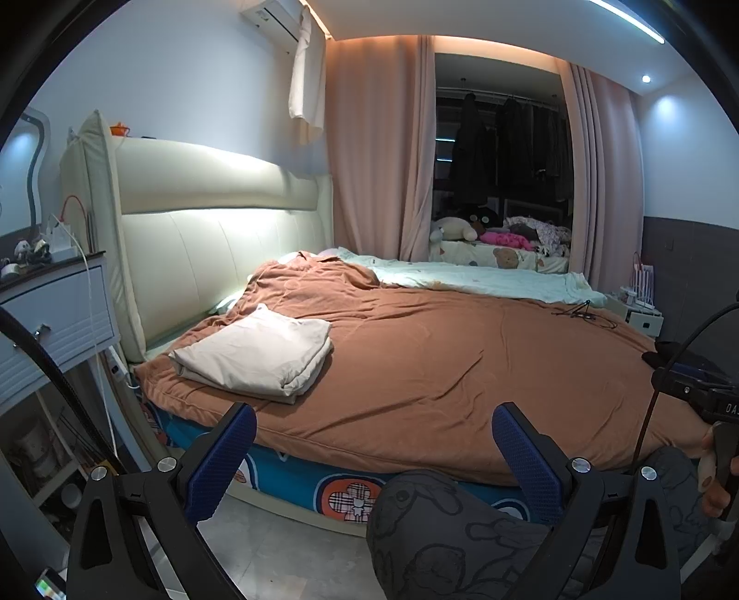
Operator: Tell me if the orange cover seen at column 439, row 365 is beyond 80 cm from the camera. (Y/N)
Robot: N
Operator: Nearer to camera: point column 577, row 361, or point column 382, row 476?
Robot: point column 382, row 476
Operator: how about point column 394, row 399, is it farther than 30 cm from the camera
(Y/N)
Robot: Y
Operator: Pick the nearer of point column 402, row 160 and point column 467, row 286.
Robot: point column 467, row 286
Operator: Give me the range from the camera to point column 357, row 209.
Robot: about 177.9 cm
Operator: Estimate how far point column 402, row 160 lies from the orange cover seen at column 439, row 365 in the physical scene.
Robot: about 148.3 cm
